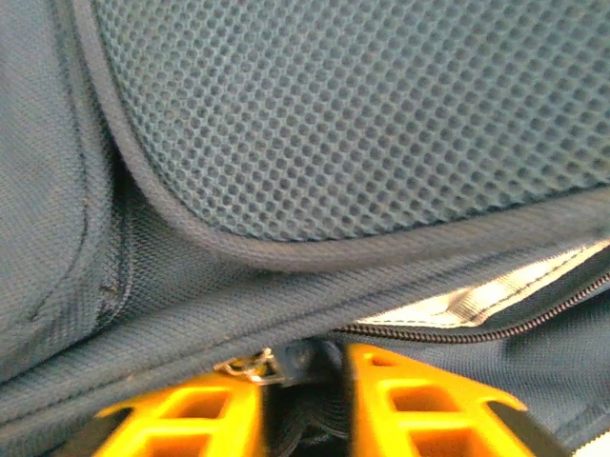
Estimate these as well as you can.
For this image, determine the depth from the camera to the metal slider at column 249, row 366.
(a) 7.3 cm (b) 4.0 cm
a
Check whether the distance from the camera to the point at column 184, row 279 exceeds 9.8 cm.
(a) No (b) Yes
a
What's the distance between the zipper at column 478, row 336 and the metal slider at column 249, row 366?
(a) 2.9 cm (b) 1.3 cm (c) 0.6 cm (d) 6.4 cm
d
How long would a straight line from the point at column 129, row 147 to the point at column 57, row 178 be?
1.4 cm.
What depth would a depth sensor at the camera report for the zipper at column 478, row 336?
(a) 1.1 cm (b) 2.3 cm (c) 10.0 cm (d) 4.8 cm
c
